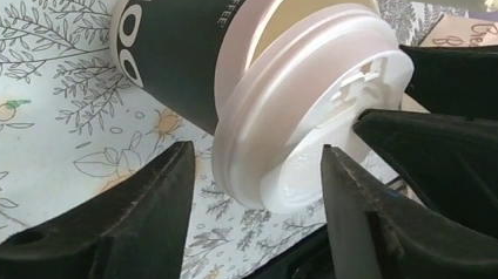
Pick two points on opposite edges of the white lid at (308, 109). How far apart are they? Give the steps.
True span ≈ 8.0 cm
Endpoints: (245, 204), (373, 13)
Span in pixels = sqrt((373 - 245)^2 + (204 - 13)^2) = 230 px
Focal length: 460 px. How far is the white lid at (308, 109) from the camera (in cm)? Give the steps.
Distance from the camera = focal length * true span / span in pixels = 460 * 8.0 / 230 = 16.0 cm
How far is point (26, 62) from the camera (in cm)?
20.2
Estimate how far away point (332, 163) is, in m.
0.130
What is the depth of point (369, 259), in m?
0.086
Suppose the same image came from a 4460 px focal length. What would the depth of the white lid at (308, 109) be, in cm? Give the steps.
Distance from the camera = focal length * true span / span in pixels = 4460 * 8.0 / 230 = 155.1 cm
